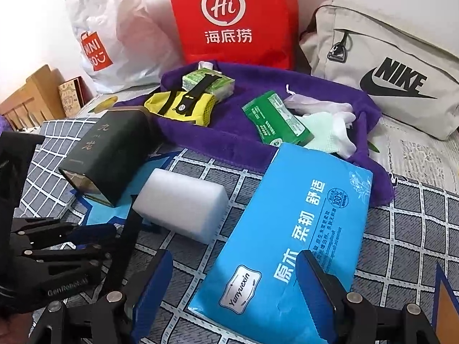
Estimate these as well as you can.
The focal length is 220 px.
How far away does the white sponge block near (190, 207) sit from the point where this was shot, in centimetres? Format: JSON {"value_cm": 18.7}
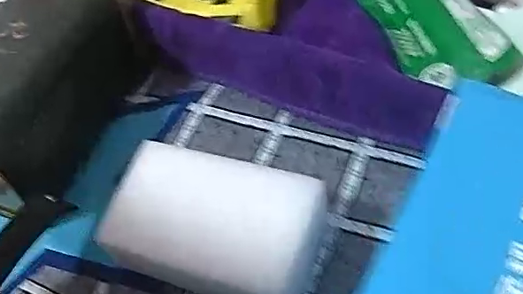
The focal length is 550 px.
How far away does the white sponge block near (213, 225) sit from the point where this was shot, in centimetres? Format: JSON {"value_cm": 20.1}
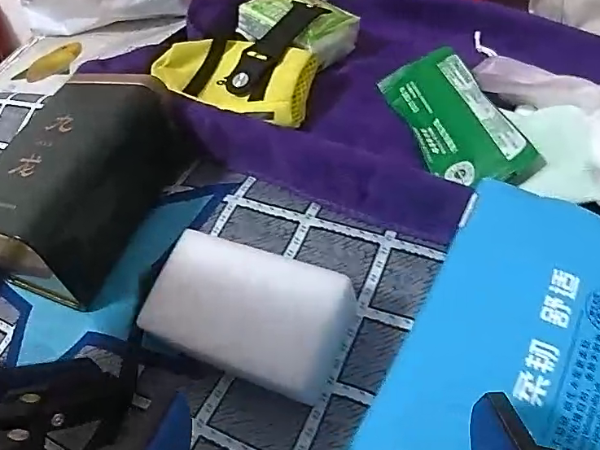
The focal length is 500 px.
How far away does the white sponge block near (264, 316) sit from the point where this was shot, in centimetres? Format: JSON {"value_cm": 19.1}
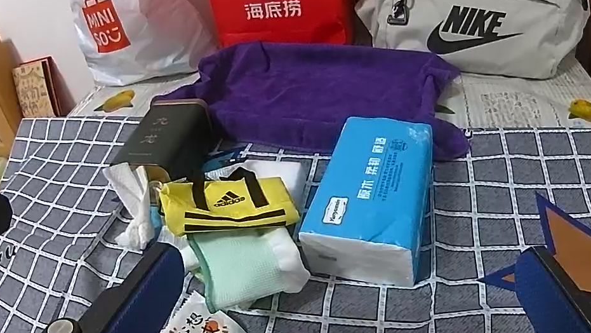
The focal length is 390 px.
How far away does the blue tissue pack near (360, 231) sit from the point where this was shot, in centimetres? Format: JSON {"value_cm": 28.3}
